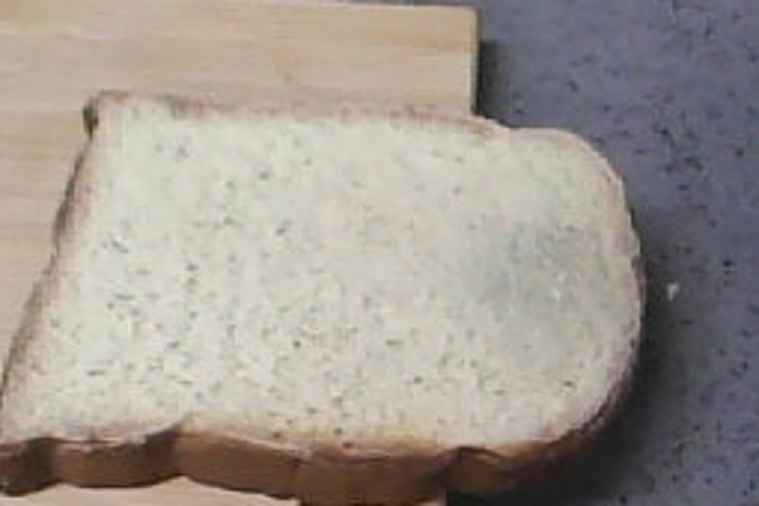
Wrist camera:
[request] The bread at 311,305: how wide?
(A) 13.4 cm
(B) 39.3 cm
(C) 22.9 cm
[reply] (A) 13.4 cm
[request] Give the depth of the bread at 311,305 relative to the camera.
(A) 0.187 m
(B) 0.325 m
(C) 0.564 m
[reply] (B) 0.325 m
